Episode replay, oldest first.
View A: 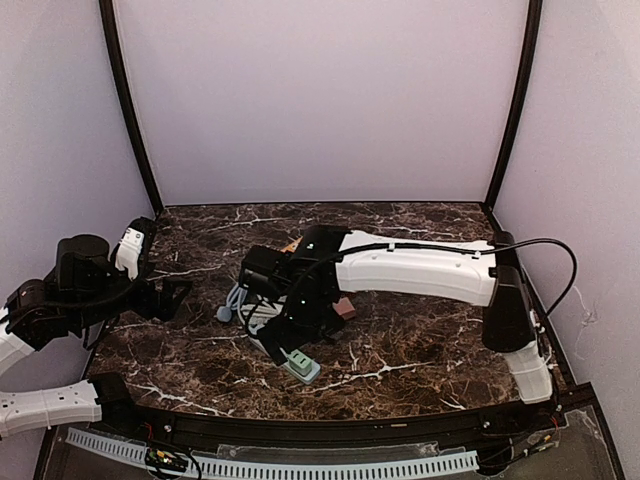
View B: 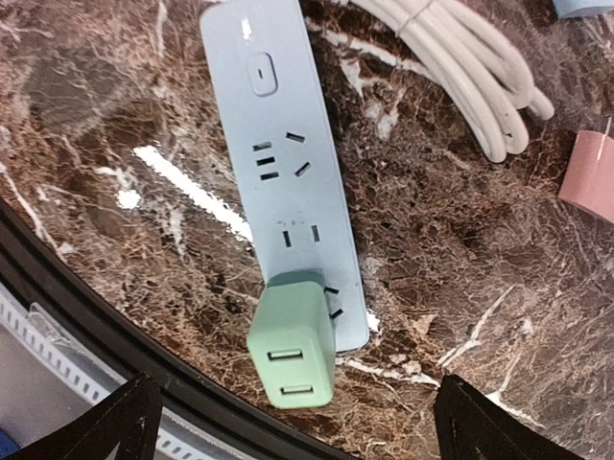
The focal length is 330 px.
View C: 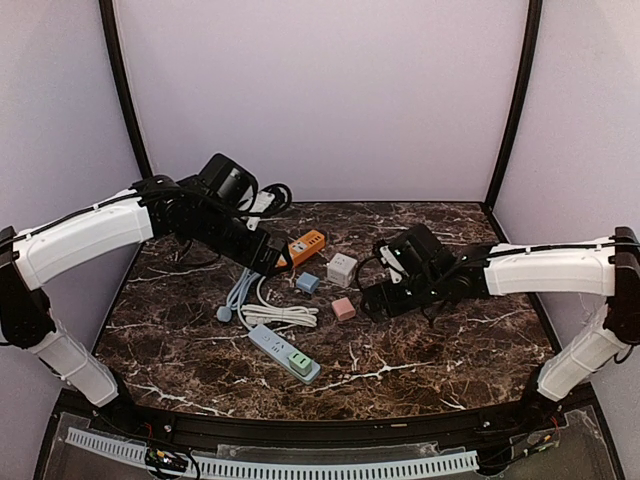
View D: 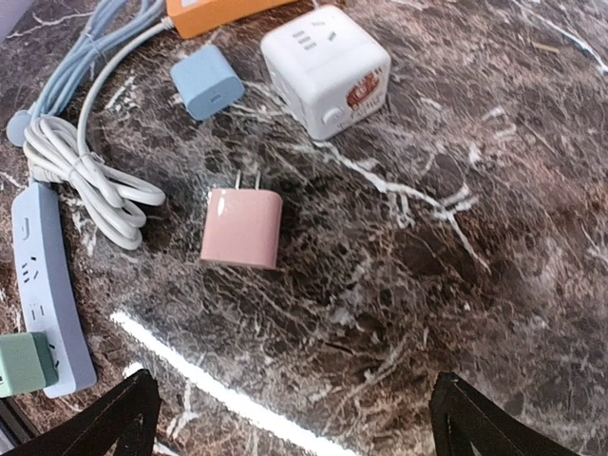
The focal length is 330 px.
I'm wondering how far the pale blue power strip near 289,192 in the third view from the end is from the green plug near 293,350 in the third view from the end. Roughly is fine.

Measured in 3D, the distance from the green plug near 293,350 in the third view from the end to the pale blue power strip near 289,192 in the third view from the end is 64 mm.

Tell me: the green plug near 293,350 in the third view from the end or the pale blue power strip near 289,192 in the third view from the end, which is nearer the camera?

The green plug near 293,350 in the third view from the end and the pale blue power strip near 289,192 in the third view from the end differ in depth, and the closer of them is the green plug.

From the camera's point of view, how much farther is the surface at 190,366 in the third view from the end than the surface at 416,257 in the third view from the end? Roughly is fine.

Relative to the camera, the surface at 190,366 in the third view from the end is deeper than the surface at 416,257 in the third view from the end by 36 mm.

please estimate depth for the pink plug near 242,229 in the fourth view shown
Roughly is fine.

The depth of the pink plug near 242,229 in the fourth view shown is 178 mm.

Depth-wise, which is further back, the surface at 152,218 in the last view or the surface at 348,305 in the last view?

In terms of distance to the camera, between the surface at 152,218 in the last view and the surface at 348,305 in the last view the larger belongs to the surface at 152,218 in the last view.

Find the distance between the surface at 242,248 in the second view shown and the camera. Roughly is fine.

The surface at 242,248 in the second view shown sits 176 mm from the camera.

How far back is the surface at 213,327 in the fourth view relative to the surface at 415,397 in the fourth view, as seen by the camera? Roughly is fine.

The depth gap between the surface at 415,397 in the fourth view and the farther surface at 213,327 in the fourth view is 26 mm.

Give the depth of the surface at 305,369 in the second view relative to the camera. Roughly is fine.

The surface at 305,369 in the second view appears at a camera distance of 109 mm.

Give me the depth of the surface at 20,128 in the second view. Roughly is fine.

In camera coordinates, the surface at 20,128 in the second view has a depth of 165 mm.

